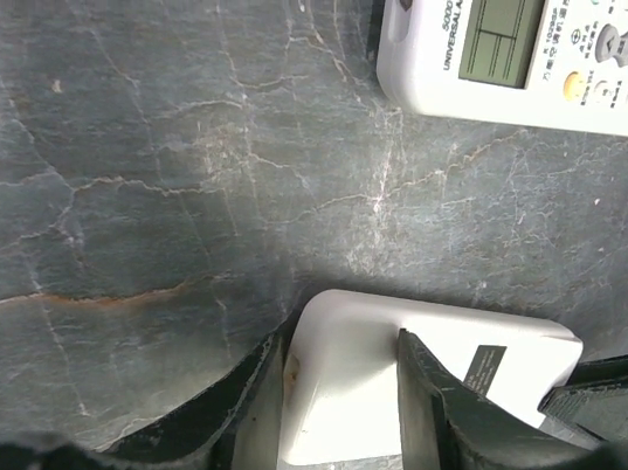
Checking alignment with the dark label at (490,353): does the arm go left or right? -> right
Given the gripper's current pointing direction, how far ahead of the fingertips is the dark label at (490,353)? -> ~14 mm
